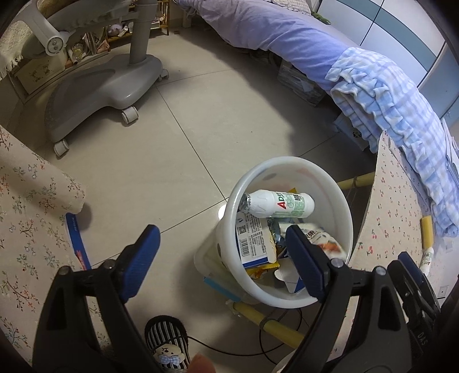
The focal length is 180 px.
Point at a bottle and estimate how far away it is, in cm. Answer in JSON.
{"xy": [262, 203], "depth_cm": 20.9}
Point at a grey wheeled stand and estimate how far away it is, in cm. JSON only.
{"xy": [115, 83], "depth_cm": 50.3}
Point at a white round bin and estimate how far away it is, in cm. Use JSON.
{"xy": [281, 174], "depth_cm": 24.1}
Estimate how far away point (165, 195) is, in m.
0.484
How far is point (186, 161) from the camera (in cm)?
53.9
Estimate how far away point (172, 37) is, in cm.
96.2
